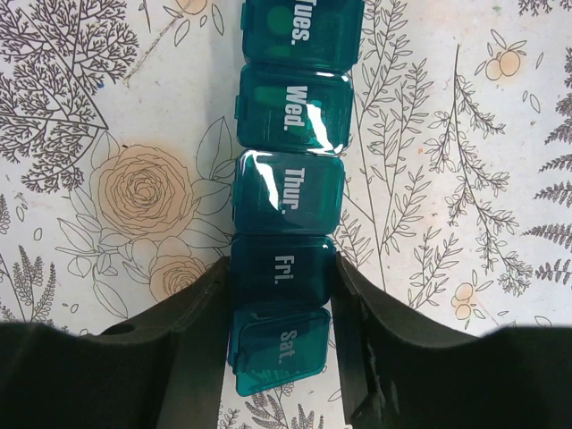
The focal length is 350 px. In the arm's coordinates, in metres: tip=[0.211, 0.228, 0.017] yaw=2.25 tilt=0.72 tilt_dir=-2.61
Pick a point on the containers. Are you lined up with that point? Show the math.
Containers: at (288, 192)
Going straight down, the gripper lands at: (283, 263)
Offset right in the picture: about -0.001 m
Offset up in the picture: about 0.033 m
Picture right, in the arm's axes = (cos(yaw), sin(yaw)) = (cos(2.25), sin(2.25)) = (-0.628, 0.778)
Picture up, in the arm's axes = (-sin(yaw), cos(yaw)) = (-0.778, -0.628)
Move = offset right * picture right + offset up * picture up = -0.001 * (-0.628, 0.778) + 0.033 * (-0.778, -0.628) = (-0.025, -0.022) m
New position = tip + move = (0.211, 0.228) + (-0.025, -0.022) = (0.186, 0.206) m
Length of the move = sqrt((-0.025)^2 + (-0.022)^2) = 0.033 m
Lined up (within 0.02 m)? 0.033 >= 0.02, so no
